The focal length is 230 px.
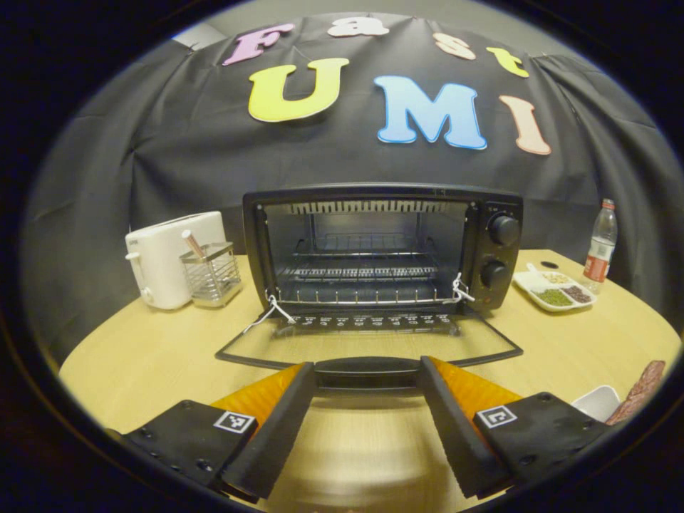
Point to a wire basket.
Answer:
(211, 273)

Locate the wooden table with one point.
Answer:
(137, 356)

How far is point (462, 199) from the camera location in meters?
0.231

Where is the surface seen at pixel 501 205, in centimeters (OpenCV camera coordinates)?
(19.4, -7.3, 22.4)

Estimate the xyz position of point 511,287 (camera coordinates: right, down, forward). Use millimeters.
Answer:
(339, 71, 364)

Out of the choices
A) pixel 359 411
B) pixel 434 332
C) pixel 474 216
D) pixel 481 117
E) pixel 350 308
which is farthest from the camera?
pixel 481 117

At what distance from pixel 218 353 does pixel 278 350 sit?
91 mm

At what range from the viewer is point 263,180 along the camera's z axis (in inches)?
24.61

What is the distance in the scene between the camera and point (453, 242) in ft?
0.981

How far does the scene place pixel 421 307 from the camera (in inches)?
11.91

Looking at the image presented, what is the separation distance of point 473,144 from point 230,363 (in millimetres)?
846

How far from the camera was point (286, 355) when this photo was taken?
0.846 feet

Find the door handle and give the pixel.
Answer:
(368, 368)

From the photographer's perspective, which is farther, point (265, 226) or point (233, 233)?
point (233, 233)

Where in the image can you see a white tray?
[598,401]

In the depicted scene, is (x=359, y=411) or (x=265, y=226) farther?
(x=265, y=226)

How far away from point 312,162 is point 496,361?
2.198 feet

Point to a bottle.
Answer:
(600, 246)

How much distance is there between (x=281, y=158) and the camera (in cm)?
60.5

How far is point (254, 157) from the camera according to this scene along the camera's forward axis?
602 millimetres

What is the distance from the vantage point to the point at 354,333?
0.295 m

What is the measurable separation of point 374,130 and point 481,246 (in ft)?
1.731
